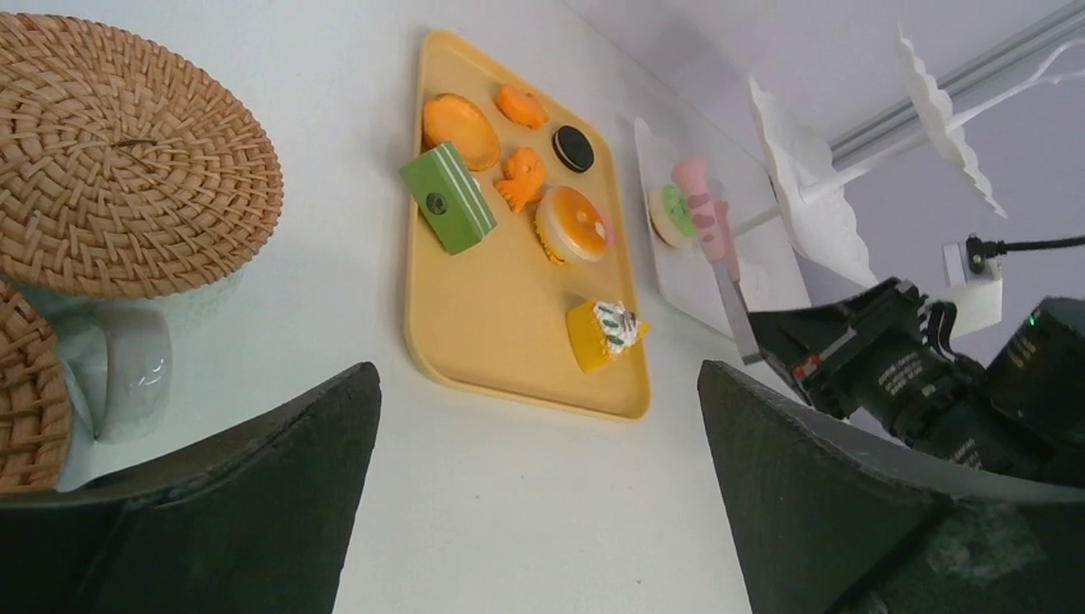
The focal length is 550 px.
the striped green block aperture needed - 4 centimetres
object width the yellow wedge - 5 centimetres
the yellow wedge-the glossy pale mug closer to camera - The glossy pale mug
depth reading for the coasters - 17 centimetres
